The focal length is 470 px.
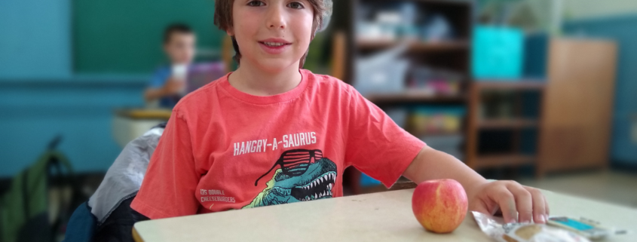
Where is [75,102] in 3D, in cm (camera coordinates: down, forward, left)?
(-12, 304, 159)

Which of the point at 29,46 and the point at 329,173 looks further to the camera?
the point at 29,46

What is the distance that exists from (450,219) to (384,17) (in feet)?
8.45

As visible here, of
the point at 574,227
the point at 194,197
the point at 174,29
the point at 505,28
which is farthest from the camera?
the point at 505,28

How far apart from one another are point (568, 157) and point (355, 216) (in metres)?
3.65

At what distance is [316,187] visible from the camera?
30.2 inches

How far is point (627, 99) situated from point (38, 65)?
4.37 m

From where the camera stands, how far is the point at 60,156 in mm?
2041

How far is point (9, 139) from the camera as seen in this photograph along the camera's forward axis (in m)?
2.90

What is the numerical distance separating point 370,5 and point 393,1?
0.17 metres

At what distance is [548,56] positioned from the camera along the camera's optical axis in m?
3.48

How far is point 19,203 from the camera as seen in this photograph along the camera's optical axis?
1762 millimetres

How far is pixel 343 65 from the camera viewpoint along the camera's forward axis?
288 centimetres

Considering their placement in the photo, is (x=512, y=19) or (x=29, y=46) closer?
(x=29, y=46)

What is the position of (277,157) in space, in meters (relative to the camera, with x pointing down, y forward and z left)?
(0.06, 0.75, 0.07)

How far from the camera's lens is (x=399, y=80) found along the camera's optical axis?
3057mm

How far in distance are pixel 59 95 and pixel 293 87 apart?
107 inches

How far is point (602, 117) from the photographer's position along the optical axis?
3.82 meters

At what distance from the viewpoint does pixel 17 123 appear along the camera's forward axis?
2.91 m

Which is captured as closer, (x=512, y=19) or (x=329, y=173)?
(x=329, y=173)

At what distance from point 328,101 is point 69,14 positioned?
2.65 m

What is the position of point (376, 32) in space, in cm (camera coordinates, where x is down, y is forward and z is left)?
(-56, 294, -37)

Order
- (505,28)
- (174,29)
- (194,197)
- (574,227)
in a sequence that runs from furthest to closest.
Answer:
(505,28)
(174,29)
(194,197)
(574,227)
